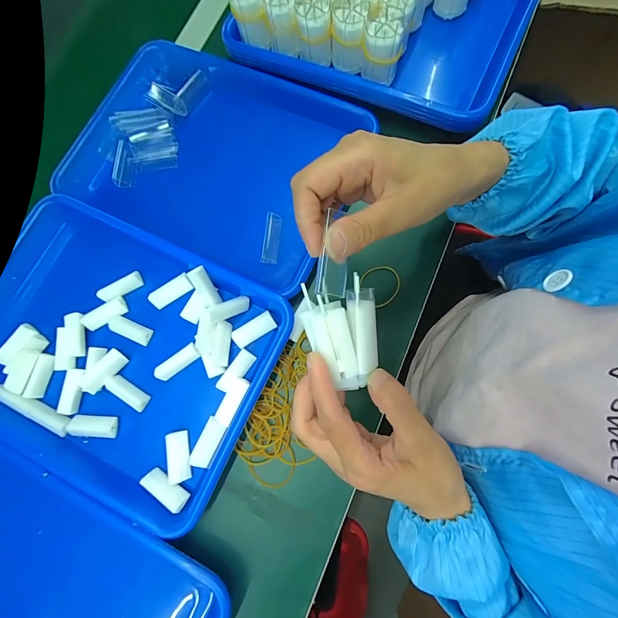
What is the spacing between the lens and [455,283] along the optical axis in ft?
1.84

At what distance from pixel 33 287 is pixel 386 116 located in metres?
0.46

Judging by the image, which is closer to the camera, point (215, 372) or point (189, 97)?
point (215, 372)

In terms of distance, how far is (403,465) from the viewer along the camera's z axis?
0.20 metres

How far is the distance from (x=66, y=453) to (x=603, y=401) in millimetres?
444

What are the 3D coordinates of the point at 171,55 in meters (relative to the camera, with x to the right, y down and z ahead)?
(-0.177, -0.328, 0.406)

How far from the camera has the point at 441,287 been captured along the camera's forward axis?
22.45 inches

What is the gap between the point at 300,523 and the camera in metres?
0.30

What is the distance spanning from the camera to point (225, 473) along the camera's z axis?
1.016 ft

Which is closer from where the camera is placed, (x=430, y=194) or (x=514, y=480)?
(x=430, y=194)

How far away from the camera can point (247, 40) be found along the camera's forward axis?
38.3cm

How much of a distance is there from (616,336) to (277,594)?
0.34 metres

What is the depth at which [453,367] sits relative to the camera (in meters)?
0.33

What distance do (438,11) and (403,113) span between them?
0.15 metres

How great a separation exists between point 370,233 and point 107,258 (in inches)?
12.76

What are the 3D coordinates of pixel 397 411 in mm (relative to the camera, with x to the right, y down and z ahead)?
(56, 65, 199)

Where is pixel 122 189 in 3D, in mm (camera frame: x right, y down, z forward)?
(-228, -146, 384)

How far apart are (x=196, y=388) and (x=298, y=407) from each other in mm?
155

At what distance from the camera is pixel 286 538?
30.0 centimetres

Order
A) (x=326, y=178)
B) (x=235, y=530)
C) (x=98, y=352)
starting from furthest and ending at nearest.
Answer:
(x=98, y=352), (x=235, y=530), (x=326, y=178)

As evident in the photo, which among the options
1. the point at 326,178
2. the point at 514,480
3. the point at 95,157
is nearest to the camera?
the point at 326,178

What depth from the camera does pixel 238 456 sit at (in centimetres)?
31.5

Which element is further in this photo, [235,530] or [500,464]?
[235,530]
